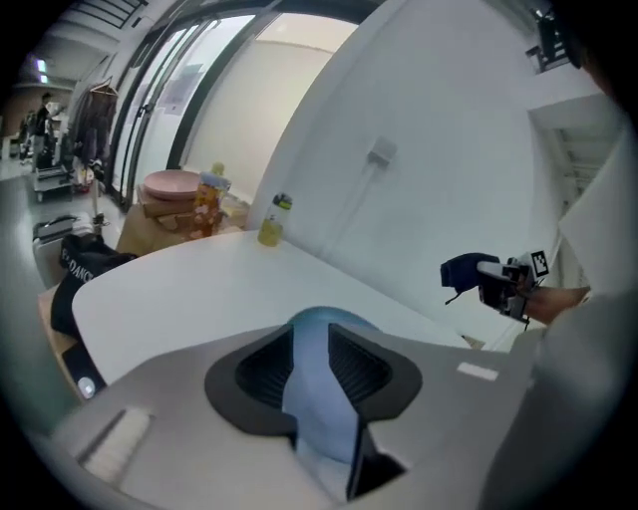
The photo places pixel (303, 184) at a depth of 22.0 inches.
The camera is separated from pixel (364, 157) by 19.9 inches.
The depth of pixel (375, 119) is 17.5 inches.
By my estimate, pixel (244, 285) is 11.5 inches from the camera.
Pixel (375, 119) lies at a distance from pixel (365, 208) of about 14.3 inches.
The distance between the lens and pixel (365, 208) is 22.3 inches.
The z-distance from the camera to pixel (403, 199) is 21.0 inches.
